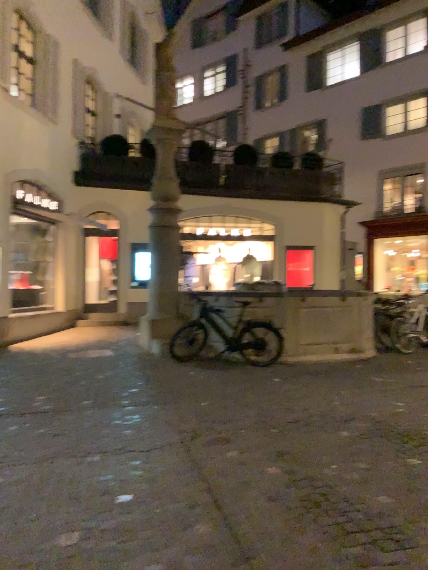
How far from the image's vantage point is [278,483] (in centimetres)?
303

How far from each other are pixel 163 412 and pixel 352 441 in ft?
6.02

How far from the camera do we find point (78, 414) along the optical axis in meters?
4.60

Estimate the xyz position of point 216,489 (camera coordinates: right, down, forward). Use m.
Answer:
(0.02, 1.30, 2.92)

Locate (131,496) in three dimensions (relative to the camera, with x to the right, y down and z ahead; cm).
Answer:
(-49, 130, 282)

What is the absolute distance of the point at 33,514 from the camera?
2.62m

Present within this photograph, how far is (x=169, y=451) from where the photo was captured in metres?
3.58

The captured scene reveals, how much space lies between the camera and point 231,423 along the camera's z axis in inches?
171

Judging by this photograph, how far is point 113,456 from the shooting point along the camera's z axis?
11.4 ft

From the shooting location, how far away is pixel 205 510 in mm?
2662

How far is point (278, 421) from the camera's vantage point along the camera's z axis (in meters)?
4.43

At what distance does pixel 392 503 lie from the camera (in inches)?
109

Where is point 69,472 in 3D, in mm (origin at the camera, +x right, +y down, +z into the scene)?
(-972, 1306, 3201)

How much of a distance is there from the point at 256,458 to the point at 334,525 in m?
0.99
